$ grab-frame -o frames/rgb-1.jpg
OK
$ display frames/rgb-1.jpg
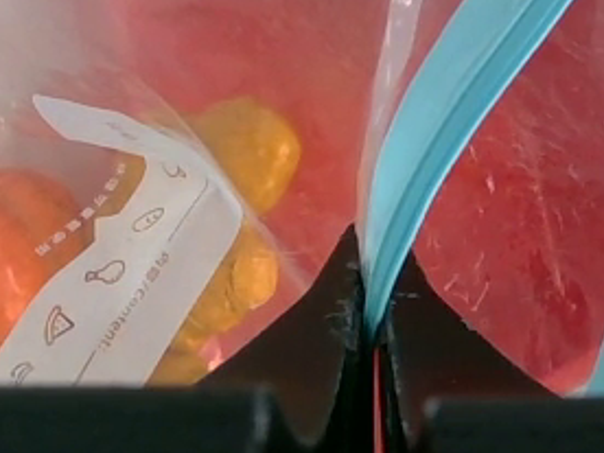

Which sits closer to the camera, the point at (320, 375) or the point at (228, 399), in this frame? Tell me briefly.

The point at (228, 399) is closer.

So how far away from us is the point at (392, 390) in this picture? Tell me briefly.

The point at (392, 390) sits about 0.084 metres away.

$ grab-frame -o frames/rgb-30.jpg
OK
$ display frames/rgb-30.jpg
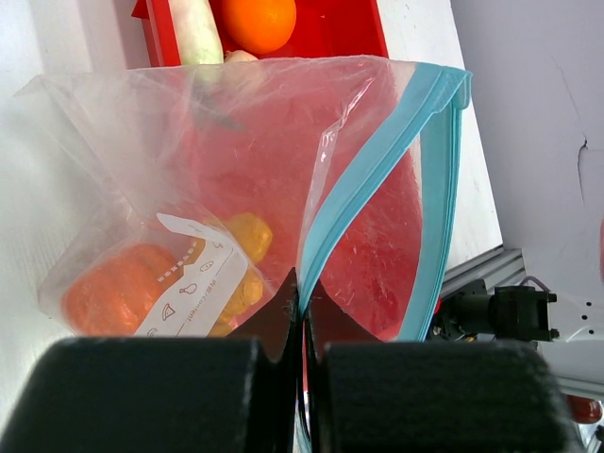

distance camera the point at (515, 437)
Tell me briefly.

Around 0.029 metres.

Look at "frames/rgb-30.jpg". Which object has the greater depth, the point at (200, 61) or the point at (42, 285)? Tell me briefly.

I think the point at (200, 61).

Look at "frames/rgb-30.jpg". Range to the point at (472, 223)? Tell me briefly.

Estimated at 0.716 metres.

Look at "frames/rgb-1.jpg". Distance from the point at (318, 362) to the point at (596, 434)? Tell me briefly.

The distance is about 0.057 metres.

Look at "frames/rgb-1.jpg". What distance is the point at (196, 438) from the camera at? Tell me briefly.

That's 0.036 metres.

